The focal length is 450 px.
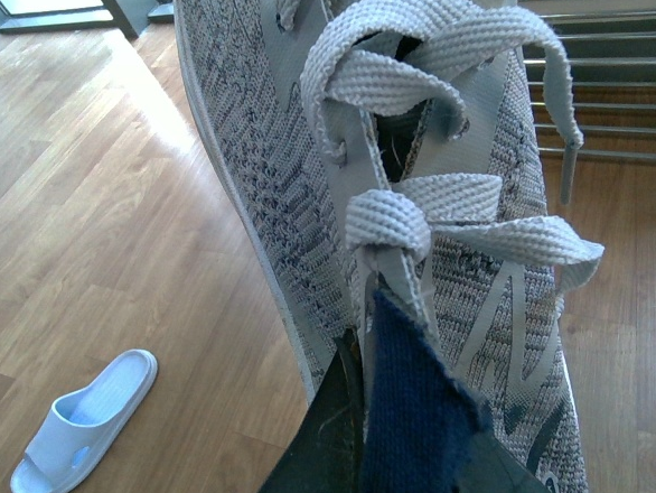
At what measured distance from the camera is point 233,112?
0.115 metres

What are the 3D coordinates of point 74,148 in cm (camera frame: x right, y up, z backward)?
(-66.5, 25.7, -116.9)

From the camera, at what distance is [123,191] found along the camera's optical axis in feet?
3.304

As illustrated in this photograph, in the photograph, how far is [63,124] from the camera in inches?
49.49

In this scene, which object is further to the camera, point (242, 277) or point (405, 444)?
point (242, 277)

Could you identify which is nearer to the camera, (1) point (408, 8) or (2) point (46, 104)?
(1) point (408, 8)

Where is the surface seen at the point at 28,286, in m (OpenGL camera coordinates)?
(-0.606, -0.080, -0.903)

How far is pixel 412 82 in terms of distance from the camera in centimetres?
7.5

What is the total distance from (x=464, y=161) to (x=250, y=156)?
5.4 centimetres

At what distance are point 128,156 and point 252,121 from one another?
109.4cm

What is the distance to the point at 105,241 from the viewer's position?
0.922 metres

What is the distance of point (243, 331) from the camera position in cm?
69.8

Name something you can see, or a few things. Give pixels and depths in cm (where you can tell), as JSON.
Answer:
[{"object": "pale blue slide", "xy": [82, 425], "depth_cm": 63.6}, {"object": "shoe rack", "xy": [614, 70]}, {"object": "wood floor", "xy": [86, 194], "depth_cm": 103.8}, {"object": "grey knit sneaker", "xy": [268, 171], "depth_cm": 11.2}]

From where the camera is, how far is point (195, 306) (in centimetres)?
75.4

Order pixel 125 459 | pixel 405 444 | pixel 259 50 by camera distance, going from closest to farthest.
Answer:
pixel 405 444 → pixel 259 50 → pixel 125 459

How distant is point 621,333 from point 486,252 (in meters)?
0.603

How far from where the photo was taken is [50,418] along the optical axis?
2.099 feet

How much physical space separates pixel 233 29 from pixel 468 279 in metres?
0.085
